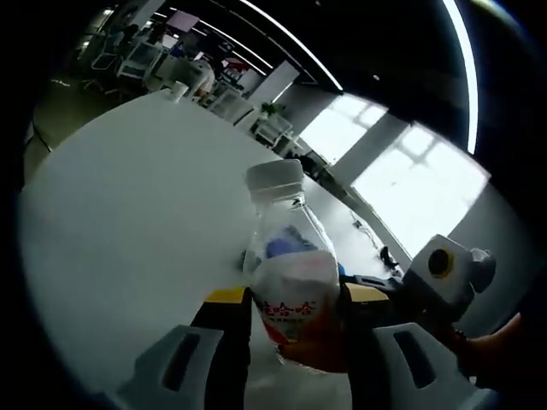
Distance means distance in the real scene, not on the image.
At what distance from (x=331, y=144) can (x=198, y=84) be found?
2.908 m

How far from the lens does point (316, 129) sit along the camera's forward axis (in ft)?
13.558

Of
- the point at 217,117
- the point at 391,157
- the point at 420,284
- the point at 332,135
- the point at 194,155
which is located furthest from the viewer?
the point at 332,135

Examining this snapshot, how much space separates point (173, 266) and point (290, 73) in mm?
6031

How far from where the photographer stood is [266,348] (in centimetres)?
17.8

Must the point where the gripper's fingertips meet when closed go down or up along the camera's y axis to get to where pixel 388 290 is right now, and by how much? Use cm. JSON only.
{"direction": "down", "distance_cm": 2.6}

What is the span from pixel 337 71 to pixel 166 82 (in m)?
3.923

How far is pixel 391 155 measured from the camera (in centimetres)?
265.2

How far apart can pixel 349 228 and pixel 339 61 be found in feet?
13.276

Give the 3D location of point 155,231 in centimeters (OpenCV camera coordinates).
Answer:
(-17.5, 2.7, 18.6)

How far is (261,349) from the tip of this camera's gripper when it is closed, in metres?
0.132

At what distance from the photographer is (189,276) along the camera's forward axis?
0.184 m

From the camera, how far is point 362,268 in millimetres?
684

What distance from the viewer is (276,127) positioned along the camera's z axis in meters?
3.073

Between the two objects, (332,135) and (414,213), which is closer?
(414,213)

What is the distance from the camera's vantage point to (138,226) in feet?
0.546

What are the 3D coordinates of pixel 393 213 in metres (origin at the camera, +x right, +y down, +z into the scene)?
(1.502, 0.032, 2.369)

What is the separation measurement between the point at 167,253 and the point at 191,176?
0.639ft

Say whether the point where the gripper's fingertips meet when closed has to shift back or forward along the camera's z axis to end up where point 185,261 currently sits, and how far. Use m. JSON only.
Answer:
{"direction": "forward", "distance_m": 0.069}

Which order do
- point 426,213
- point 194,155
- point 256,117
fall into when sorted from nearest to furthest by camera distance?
1. point 194,155
2. point 426,213
3. point 256,117

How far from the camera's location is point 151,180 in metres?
0.231

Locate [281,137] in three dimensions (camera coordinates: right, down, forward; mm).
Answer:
(-192, -1445, 3389)

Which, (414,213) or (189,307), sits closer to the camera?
(189,307)

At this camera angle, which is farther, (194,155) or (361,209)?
(361,209)

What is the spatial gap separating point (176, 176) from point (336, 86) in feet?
16.441

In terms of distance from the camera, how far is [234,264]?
0.837 ft

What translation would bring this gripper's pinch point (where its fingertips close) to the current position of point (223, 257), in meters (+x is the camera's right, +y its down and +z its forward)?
(-0.098, 0.018, 0.125)
